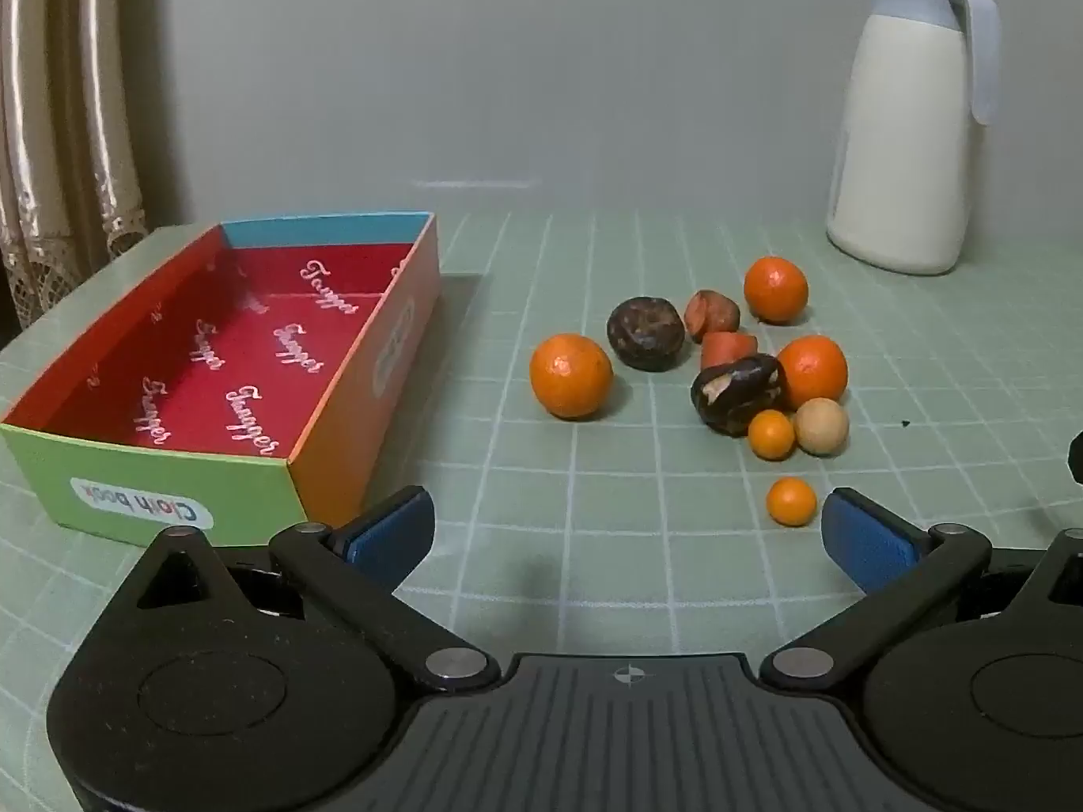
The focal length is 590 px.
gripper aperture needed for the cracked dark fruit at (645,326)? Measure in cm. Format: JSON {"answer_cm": 4}
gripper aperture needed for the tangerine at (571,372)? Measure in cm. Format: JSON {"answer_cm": 4}
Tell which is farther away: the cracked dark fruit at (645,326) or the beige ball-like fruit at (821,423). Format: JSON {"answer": "cracked dark fruit"}
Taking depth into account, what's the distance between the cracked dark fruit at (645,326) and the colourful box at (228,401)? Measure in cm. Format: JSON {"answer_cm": 23}
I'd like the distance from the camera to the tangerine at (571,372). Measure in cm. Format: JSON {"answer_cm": 26}
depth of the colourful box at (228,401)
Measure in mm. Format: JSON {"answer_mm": 256}
